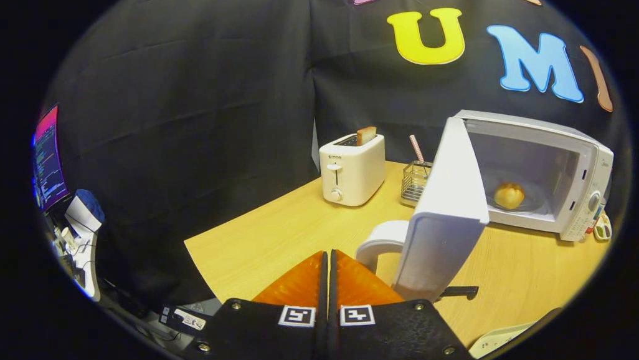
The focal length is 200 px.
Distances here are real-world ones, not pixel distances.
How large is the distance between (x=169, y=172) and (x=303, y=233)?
0.568m

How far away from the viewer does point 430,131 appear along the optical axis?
65.1cm

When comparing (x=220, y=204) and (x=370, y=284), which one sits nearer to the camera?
(x=370, y=284)

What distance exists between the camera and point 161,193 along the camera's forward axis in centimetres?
58.9

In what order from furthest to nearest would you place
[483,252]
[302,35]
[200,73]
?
[302,35], [200,73], [483,252]

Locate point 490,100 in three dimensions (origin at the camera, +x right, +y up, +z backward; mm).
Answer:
(551, 291, -436)

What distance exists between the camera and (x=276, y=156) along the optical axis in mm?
898

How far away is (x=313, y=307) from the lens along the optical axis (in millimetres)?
77

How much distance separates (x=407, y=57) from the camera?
22.91 inches

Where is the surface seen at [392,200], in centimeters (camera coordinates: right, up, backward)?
(18.4, -6.2, -49.6)

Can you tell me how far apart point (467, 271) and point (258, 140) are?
0.846m

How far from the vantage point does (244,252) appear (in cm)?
37.2

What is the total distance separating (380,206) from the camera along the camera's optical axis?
1.567 ft

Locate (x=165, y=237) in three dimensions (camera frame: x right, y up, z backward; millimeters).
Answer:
(-628, -271, -619)

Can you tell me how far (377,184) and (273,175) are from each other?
523mm

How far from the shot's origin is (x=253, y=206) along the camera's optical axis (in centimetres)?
88.2

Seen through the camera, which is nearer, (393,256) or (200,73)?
(393,256)

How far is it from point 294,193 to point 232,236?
0.244 meters

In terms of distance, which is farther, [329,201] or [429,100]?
[429,100]

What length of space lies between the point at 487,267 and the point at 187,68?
3.399 ft

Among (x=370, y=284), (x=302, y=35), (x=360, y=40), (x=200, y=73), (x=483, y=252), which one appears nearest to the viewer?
(x=370, y=284)

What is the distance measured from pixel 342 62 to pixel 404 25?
35.3cm

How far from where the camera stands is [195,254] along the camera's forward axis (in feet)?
1.202
